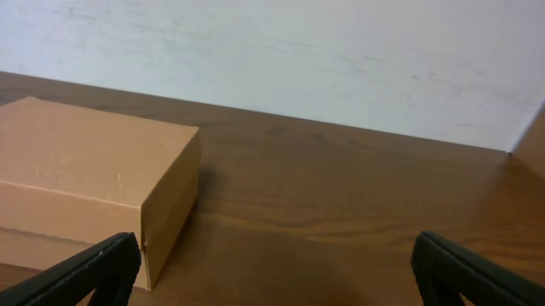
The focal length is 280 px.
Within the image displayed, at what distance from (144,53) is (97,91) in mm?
133

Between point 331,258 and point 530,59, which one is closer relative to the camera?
point 331,258

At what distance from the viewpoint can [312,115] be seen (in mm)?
619

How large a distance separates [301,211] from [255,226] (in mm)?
69

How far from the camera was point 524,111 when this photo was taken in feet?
1.938

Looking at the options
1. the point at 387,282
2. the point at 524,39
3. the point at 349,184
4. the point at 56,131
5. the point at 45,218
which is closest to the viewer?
the point at 45,218

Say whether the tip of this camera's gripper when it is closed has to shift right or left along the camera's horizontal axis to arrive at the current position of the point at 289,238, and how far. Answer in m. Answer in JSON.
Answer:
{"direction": "right", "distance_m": 0.022}

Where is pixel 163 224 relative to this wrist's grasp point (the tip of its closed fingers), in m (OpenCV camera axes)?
(-0.093, 0.029, 0.147)

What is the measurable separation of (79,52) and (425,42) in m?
0.703

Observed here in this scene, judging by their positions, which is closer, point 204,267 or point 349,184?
point 204,267

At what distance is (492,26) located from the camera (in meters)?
0.513

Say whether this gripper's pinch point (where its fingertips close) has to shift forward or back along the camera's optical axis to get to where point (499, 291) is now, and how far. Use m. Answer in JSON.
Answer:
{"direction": "back", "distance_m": 0.038}

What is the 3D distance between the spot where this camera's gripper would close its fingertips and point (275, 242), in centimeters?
22.7

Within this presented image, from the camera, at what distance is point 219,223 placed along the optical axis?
32.4 cm

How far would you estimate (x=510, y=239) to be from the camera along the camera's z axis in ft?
1.233

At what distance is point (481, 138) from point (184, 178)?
67.0 cm

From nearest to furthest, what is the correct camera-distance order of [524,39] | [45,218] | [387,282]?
1. [45,218]
2. [387,282]
3. [524,39]

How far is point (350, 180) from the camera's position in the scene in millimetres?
441

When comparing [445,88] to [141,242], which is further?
[445,88]

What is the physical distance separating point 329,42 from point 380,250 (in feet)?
1.300

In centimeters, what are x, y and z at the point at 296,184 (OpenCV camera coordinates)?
(4.0, 4.9, 41.1)

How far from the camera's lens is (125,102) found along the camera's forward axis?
1.850ft

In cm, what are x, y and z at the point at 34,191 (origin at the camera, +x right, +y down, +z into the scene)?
(-16.1, 2.7, 18.7)

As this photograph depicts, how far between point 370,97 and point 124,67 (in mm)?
530

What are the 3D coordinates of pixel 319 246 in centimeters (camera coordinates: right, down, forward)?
(5.7, 10.9, 31.6)

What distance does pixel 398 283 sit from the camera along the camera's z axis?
0.947 feet

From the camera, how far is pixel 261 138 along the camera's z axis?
518 mm
